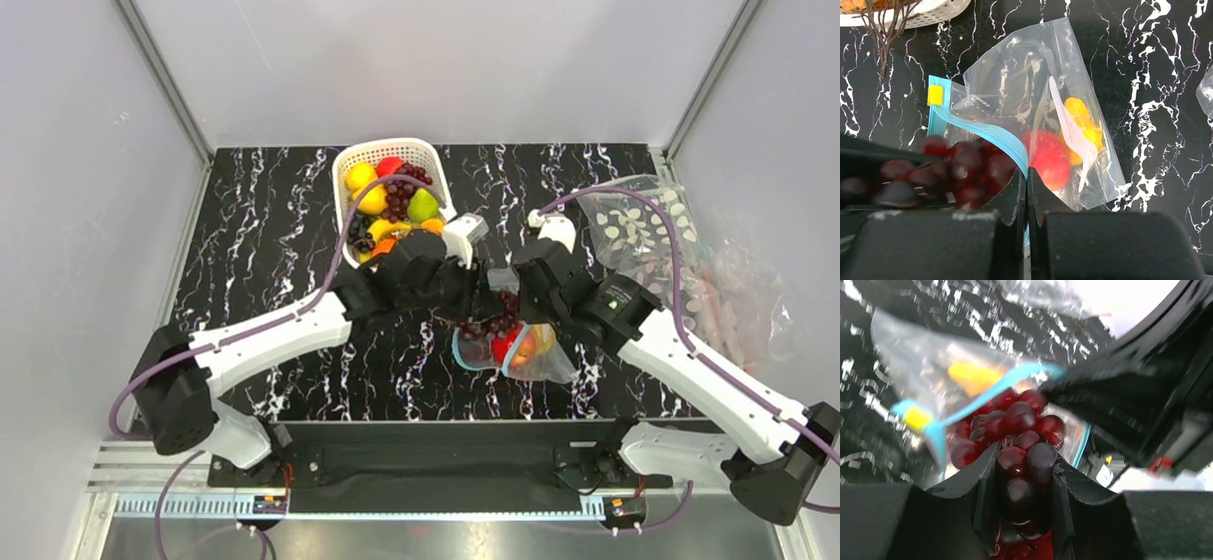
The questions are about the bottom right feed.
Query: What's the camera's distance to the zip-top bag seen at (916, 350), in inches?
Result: 12.4
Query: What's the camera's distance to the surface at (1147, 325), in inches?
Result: 4.4
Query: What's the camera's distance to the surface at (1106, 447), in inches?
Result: 17.1
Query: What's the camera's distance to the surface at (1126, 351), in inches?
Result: 4.6
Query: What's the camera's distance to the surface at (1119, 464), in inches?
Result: 19.7
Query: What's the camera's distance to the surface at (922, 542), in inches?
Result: 1.8
